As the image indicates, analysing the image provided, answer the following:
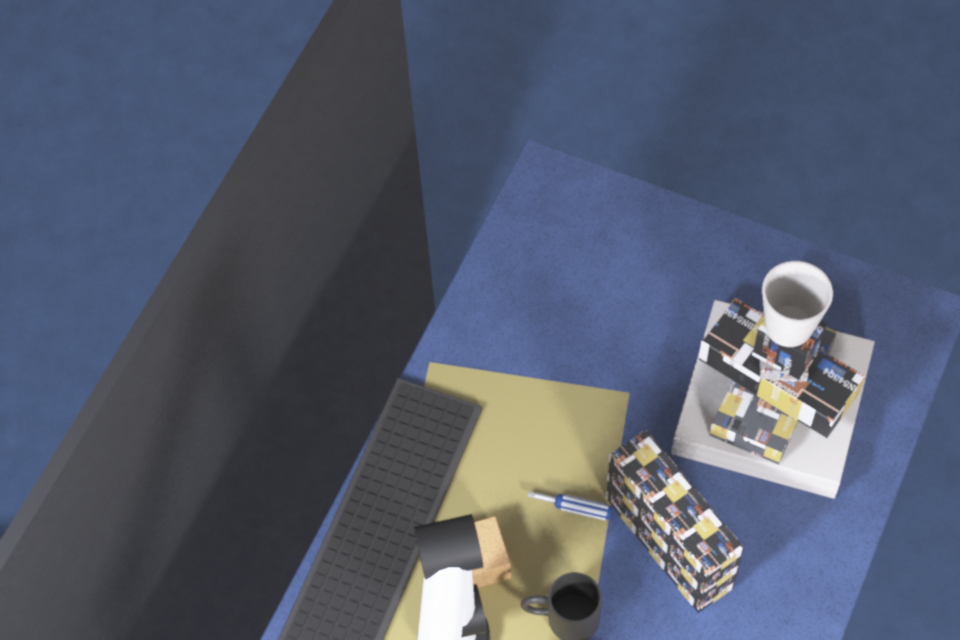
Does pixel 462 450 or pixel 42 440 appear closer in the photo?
pixel 462 450

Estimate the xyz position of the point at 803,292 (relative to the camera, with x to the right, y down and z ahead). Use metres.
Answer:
(0.415, -0.035, 2.342)

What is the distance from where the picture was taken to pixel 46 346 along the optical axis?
11.753 feet

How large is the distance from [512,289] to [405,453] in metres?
0.309

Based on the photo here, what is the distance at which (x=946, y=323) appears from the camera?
103.57 inches

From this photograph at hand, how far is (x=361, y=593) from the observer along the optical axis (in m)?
2.446

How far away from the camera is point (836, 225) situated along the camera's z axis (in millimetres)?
3655

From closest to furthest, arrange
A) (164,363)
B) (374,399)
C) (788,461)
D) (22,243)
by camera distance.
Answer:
(164,363) < (788,461) < (374,399) < (22,243)

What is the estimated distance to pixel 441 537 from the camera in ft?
6.759

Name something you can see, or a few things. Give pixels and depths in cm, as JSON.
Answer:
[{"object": "box", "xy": [791, 397], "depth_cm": 242.3}, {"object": "keyboard", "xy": [383, 517], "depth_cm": 250.0}]

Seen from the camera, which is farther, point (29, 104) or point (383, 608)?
point (29, 104)

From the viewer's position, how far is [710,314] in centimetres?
265.0

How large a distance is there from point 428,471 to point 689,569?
399mm

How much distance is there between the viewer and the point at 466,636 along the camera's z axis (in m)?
2.331

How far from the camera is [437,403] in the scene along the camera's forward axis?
2.576 metres

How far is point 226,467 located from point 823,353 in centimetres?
88.7

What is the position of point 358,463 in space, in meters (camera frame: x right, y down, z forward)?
(-0.169, 0.200, 2.541)

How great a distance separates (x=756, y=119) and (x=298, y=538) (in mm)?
1336
